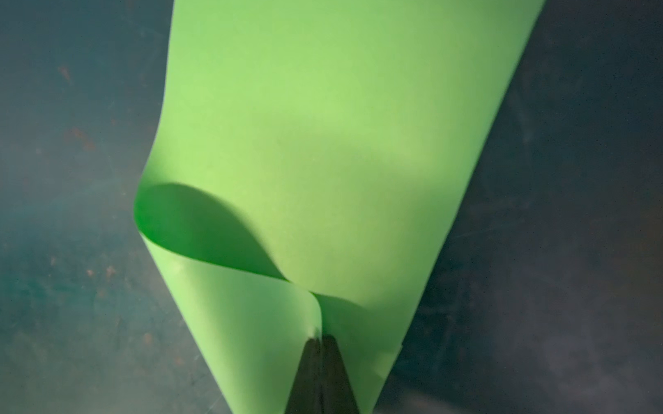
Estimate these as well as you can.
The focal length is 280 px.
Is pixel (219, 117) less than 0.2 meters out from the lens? Yes.
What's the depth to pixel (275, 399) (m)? Looks like 0.102 meters.
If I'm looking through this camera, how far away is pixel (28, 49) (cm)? Roughly 9.8 centimeters.
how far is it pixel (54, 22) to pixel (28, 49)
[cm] I get 1.7 centimeters.
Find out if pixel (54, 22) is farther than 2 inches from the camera Yes.
